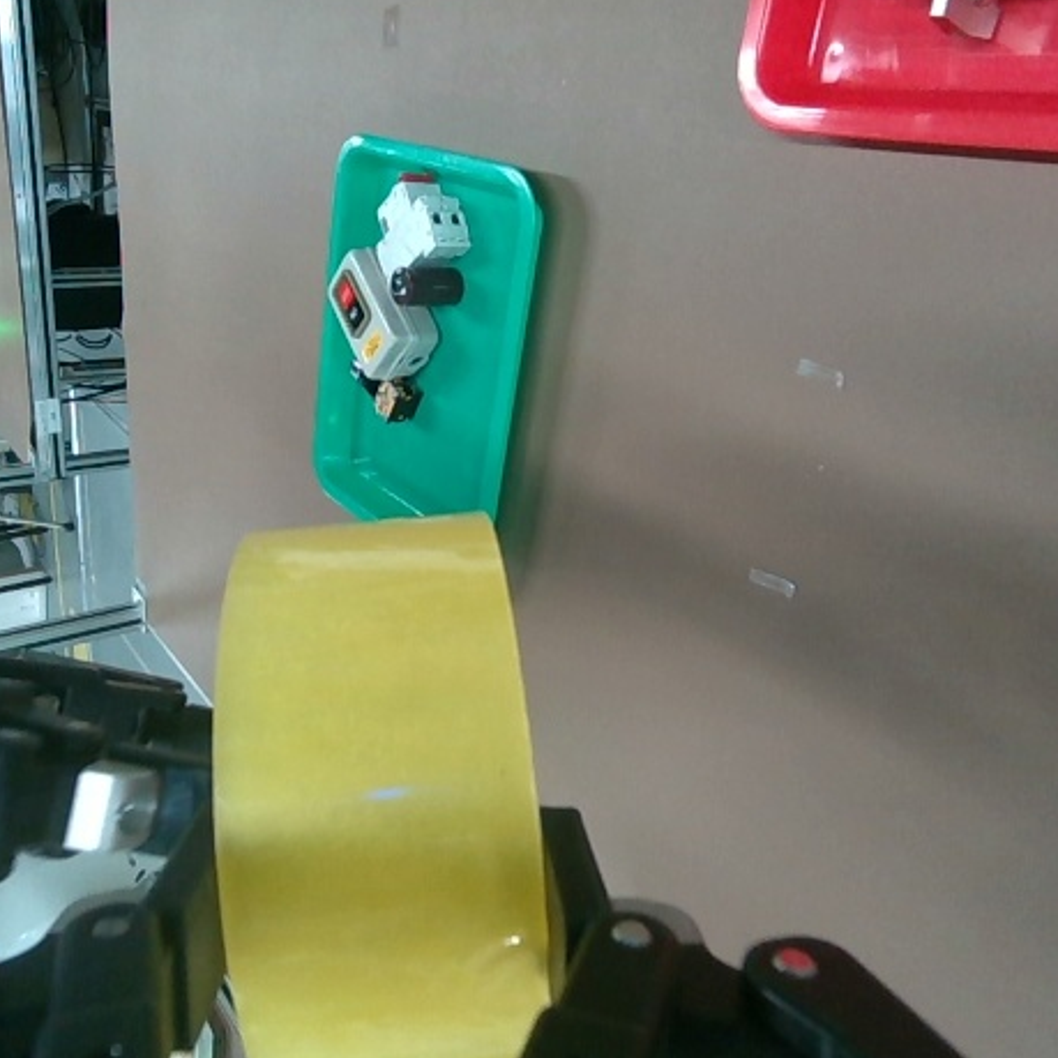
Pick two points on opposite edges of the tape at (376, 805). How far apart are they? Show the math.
Actual size ≈ 5.5 cm
Edges: (215, 818), (534, 788)
Size in the image = sqrt((534 - 215)^2 + (818 - 788)^2) = 320 px
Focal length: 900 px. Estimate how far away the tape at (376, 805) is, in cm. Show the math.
Depth = focal length * actual size / size in the image = 900 * 5.5 / 320 = 15.5 cm
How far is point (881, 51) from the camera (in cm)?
43.0
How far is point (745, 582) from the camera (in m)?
0.555
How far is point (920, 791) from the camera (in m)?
0.485
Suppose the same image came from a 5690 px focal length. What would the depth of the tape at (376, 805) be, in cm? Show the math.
Depth = focal length * actual size / size in the image = 5690 * 5.5 / 320 = 97.8 cm
